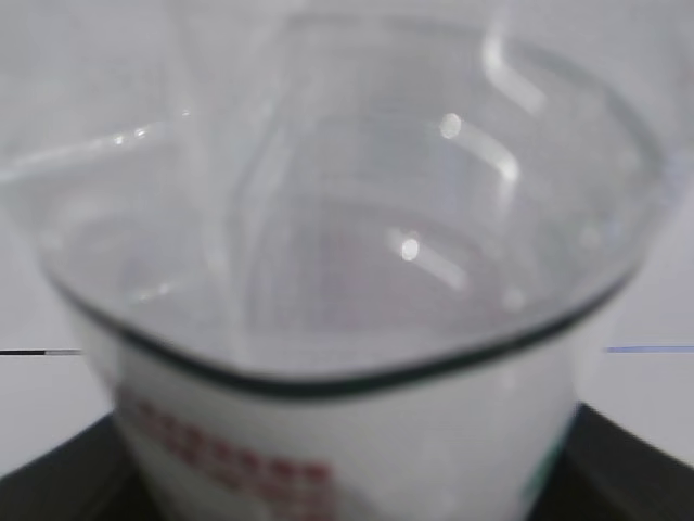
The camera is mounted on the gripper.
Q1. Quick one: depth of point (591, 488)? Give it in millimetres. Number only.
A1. 64

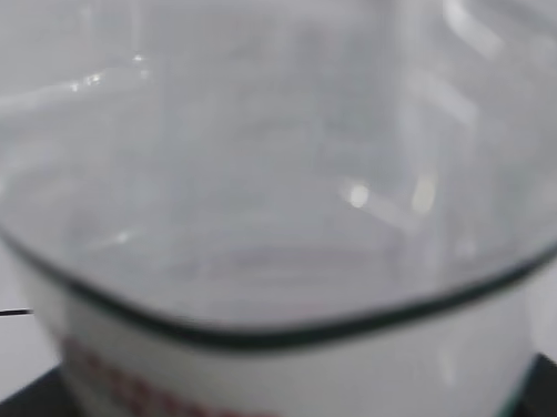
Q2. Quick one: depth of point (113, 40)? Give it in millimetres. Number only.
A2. 343

